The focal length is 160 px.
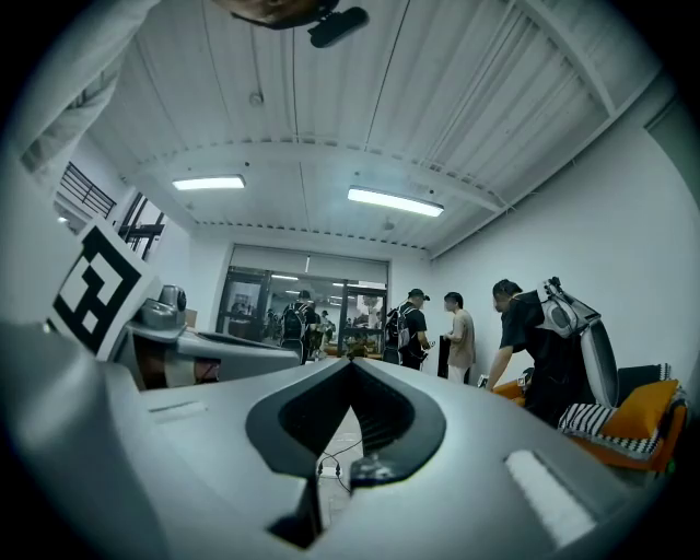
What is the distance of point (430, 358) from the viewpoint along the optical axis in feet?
9.44

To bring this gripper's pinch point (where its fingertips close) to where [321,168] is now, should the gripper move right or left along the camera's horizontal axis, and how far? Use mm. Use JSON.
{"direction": "left", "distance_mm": 358}

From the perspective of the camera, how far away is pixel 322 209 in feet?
8.21

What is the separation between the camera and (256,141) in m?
1.33

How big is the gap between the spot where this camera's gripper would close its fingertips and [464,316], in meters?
2.13

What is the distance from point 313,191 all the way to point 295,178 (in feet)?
1.02

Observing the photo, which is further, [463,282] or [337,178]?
[463,282]

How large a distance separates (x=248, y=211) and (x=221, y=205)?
1.707 ft

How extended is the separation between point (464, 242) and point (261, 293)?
3.98 meters

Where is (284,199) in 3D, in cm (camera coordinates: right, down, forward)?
(-102.4, -119.7, 228.8)

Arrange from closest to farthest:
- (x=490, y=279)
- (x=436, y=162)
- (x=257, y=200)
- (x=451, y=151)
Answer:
(x=451, y=151)
(x=436, y=162)
(x=490, y=279)
(x=257, y=200)

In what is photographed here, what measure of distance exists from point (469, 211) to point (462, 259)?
86.4 cm

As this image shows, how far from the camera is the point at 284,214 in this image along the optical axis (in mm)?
2682

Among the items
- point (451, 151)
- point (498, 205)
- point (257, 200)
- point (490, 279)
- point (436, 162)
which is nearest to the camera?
point (451, 151)

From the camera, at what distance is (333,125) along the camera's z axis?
1206 millimetres

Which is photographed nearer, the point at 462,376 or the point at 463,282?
the point at 462,376

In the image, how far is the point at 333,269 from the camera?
342.1 cm

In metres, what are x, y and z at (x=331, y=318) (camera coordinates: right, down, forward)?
(-0.399, 0.812, 3.212)

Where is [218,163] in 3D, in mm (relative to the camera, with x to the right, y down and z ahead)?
(-1687, -1444, 1493)

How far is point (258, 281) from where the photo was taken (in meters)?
3.17

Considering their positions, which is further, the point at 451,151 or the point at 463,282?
the point at 463,282

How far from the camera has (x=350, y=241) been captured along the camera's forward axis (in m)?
3.33

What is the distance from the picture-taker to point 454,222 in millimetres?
2421

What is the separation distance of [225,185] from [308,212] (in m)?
1.32

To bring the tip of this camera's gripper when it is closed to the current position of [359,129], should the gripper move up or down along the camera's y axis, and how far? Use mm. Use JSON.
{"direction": "up", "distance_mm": 1438}

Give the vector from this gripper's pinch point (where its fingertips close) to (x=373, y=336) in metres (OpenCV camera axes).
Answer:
(0.443, 1.136, 3.138)

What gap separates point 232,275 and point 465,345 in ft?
13.92
